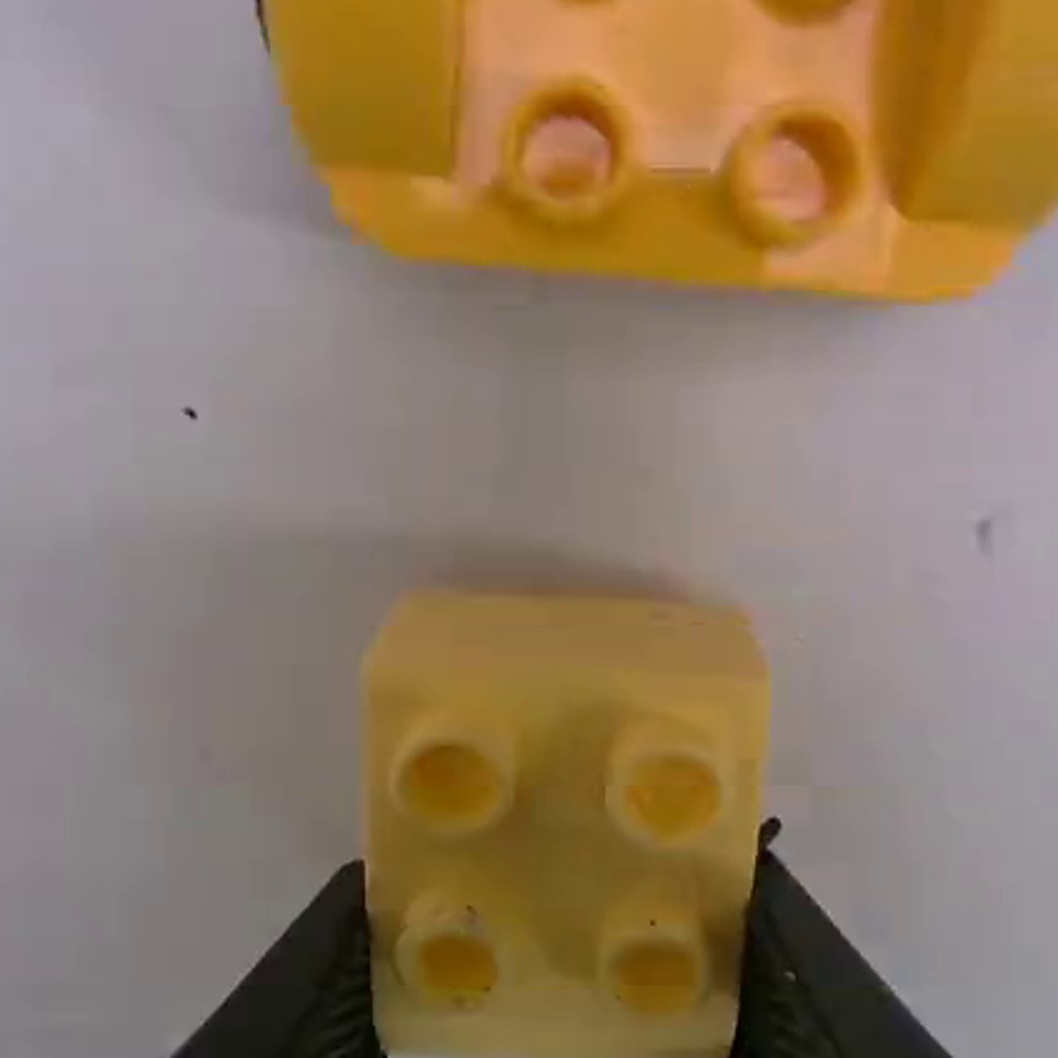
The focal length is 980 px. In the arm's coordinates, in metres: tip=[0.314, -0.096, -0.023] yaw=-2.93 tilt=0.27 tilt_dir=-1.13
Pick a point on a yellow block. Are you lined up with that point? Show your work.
Yellow block: pixel (561, 824)
Where the gripper would land: (556, 909)
Error right in the image ≈ 0.001 m
Error up in the image ≈ 0.015 m
Image right, in the arm's axes = (cos(yaw), sin(yaw)) = (cos(-2.93), sin(-2.93)) = (-0.978, -0.210)
Image up, in the arm's axes = (-sin(yaw), cos(yaw)) = (0.210, -0.978)
Move = error right · image right + error up · image up = 0.001 · (-0.978, -0.210) + 0.015 · (0.210, -0.978) = (0.002, -0.015) m
Target = tip + move = (0.314, -0.096) + (0.002, -0.015) = (0.316, -0.111) m
Distance to move = √(0.002² + (-0.015)²) = 0.015 m
Lined up (within 0.02 m)? 0.015 < 0.02, so yes
